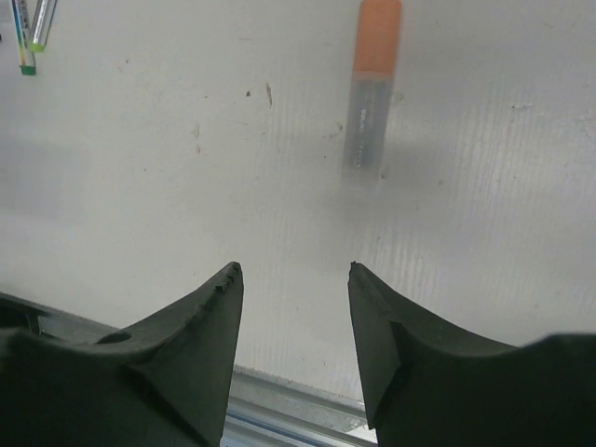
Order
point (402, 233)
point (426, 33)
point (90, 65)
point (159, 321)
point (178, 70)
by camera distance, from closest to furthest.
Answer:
1. point (159, 321)
2. point (426, 33)
3. point (402, 233)
4. point (178, 70)
5. point (90, 65)

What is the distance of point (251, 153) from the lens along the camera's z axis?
0.890 ft

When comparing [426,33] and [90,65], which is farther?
[90,65]

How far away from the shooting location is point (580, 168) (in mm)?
205

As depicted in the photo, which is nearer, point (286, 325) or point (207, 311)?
point (207, 311)

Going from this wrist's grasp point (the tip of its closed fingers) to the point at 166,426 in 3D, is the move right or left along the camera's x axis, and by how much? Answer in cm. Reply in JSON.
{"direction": "left", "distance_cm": 2.4}

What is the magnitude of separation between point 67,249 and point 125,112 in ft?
0.534

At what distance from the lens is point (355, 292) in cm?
13.0

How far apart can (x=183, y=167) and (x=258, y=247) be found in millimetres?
89

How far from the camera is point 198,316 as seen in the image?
3.48 inches

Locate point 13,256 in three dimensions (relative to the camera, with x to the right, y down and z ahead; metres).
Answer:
(-0.317, 0.034, 0.398)

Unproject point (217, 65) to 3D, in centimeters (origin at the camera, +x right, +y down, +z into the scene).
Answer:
(-6.0, -11.7, 26.3)

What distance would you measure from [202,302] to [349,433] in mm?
273

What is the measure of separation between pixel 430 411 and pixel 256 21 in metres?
0.256

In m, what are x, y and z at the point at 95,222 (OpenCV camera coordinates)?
(-0.194, -0.004, 0.343)

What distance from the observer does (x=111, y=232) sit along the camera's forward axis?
33.9cm

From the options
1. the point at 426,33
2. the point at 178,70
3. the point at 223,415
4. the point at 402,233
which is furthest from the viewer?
the point at 178,70

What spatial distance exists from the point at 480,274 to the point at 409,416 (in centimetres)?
19.1

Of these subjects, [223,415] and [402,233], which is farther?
[402,233]

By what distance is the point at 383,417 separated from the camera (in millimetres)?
90

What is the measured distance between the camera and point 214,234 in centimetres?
30.1

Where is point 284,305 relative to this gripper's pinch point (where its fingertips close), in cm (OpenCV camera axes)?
(-1.1, 4.7, 14.6)

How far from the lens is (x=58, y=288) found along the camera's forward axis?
15.18 inches

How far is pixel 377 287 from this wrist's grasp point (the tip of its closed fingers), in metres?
0.045

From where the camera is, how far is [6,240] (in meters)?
0.394

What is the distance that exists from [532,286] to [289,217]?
0.169 m

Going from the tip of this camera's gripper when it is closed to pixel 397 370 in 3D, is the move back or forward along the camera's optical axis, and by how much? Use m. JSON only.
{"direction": "back", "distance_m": 0.073}
